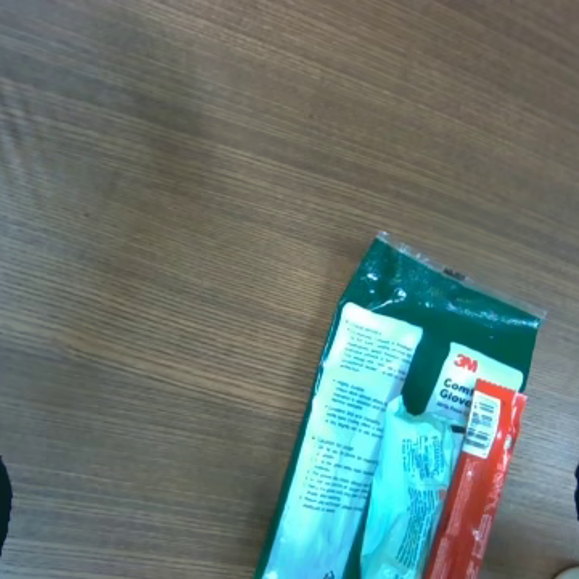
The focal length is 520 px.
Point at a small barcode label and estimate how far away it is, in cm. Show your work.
Location: (484, 417)
Opposite edges: (476, 456), (488, 396)
Span in pixels = sqrt((488 - 476)**2 + (456 - 396)**2) = 61 px
Actual span ~ 3.2 cm
Distance = focal length * actual span / span in pixels = 520 * 3.2 / 61 = 27.3 cm
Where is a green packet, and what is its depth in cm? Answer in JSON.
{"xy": [427, 335], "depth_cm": 31.3}
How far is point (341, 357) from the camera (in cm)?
29.9
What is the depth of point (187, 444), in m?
0.284
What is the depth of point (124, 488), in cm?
27.4
